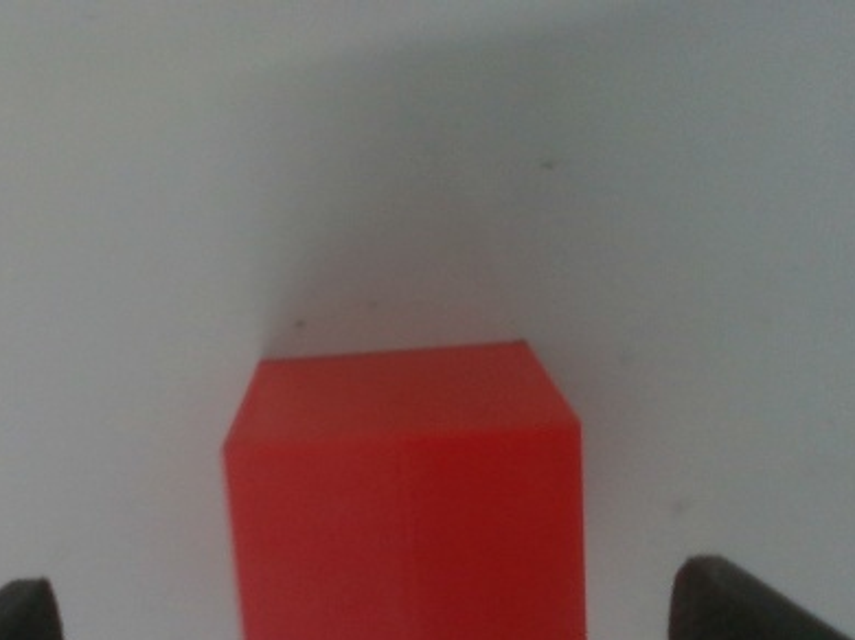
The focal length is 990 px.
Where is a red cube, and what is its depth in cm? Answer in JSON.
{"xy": [404, 555], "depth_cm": 13.9}
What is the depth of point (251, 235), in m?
0.173
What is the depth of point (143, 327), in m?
0.177
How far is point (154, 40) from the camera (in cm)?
16.6
